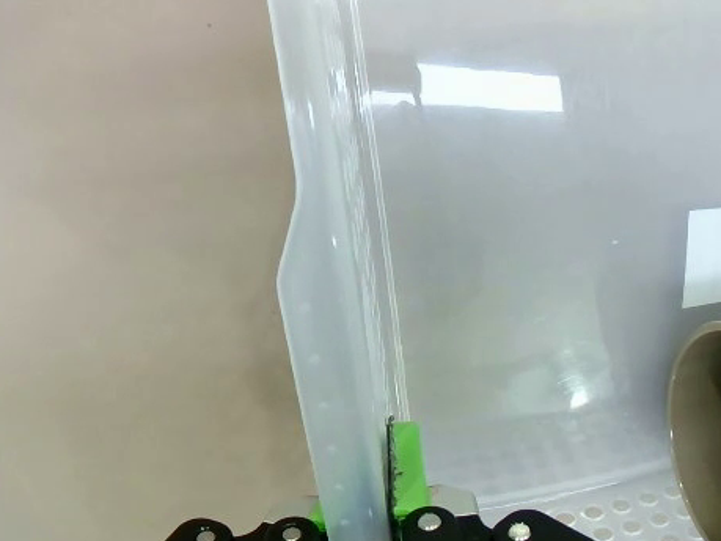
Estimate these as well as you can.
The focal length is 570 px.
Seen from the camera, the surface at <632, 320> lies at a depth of 19.4 centimeters.
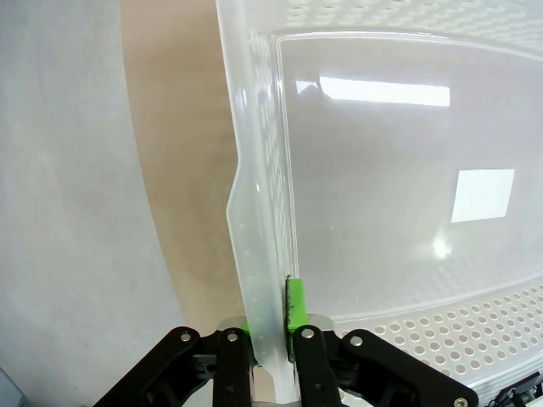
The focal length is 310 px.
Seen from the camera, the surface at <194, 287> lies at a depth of 20.1 centimeters.
